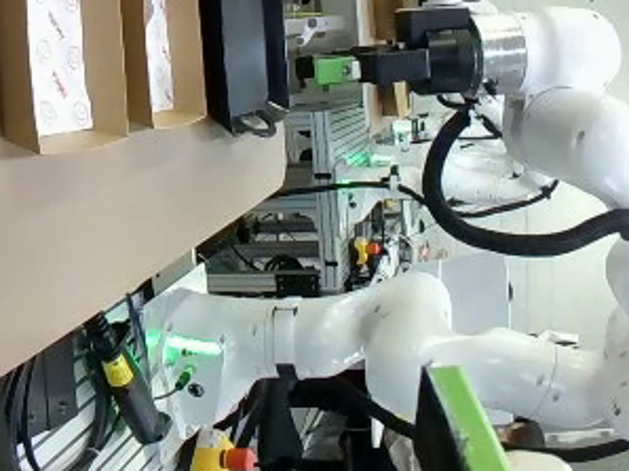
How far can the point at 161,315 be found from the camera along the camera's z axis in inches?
40.96

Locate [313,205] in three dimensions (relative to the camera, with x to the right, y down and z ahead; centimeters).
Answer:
(-0.2, -9.4, 247.4)

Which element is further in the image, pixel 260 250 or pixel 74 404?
pixel 260 250

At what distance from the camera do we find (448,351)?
3.100ft

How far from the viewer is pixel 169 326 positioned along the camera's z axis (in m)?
1.044

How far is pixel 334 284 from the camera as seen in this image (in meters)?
2.575

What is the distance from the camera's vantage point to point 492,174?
2.585 m

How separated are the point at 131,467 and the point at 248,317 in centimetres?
26.1

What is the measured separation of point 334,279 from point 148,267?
1879 millimetres

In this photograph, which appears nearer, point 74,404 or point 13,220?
point 13,220

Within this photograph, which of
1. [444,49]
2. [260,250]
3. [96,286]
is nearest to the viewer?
[96,286]

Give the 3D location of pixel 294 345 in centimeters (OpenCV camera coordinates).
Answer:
(-2.6, 15.1, 104.4)

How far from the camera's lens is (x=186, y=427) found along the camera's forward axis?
1073 mm

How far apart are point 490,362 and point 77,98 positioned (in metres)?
0.607

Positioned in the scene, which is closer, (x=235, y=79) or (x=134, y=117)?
(x=134, y=117)

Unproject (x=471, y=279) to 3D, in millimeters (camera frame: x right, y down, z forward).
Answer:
(556, 162, 2672)

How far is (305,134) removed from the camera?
8.213 ft

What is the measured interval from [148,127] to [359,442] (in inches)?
110.95

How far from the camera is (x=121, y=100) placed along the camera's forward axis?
22.58 inches

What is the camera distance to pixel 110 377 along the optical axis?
0.857 metres

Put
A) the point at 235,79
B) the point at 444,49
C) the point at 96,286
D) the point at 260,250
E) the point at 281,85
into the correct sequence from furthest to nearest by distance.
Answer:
the point at 260,250 > the point at 281,85 > the point at 235,79 > the point at 444,49 > the point at 96,286

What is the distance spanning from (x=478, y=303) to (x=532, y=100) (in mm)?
1951

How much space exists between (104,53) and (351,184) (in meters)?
1.952
